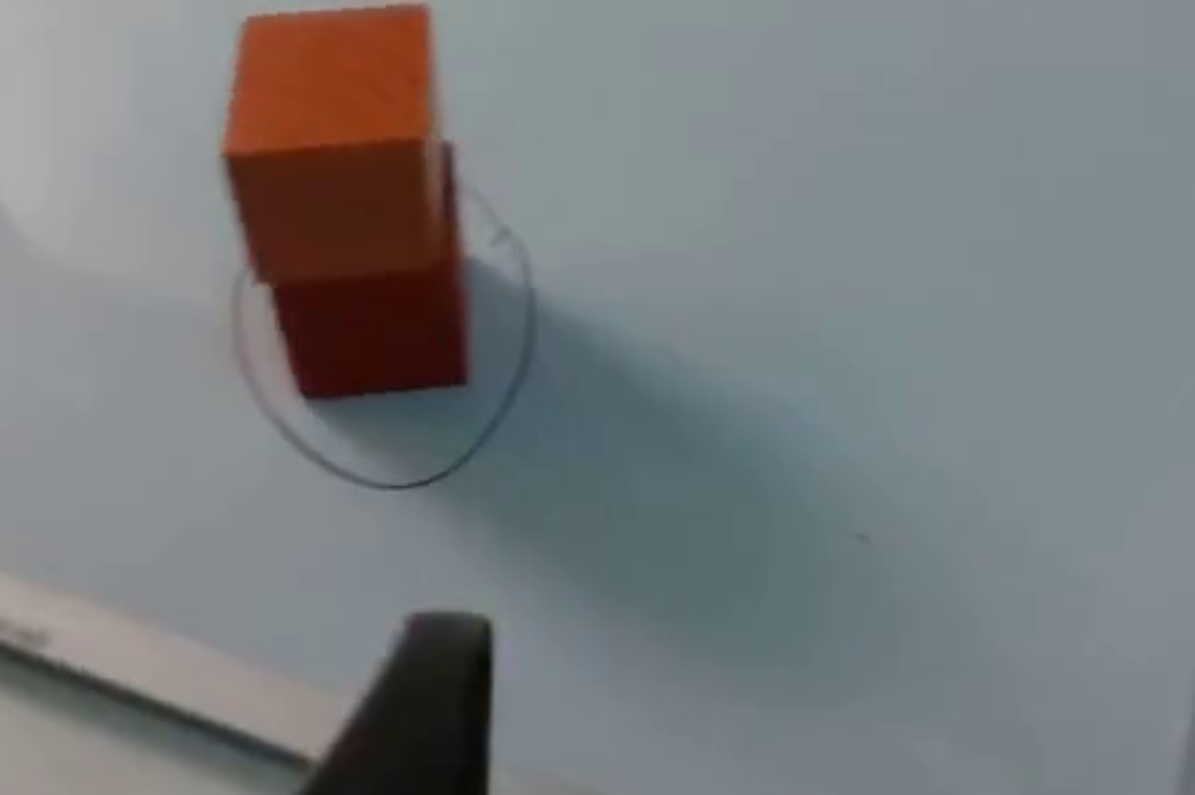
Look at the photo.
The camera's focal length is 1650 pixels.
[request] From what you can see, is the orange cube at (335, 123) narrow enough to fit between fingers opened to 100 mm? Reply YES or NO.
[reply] YES
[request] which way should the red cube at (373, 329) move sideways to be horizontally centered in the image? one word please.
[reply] Right
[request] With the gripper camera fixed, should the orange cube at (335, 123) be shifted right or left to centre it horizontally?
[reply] Right
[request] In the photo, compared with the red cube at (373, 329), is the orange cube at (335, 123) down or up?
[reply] Up
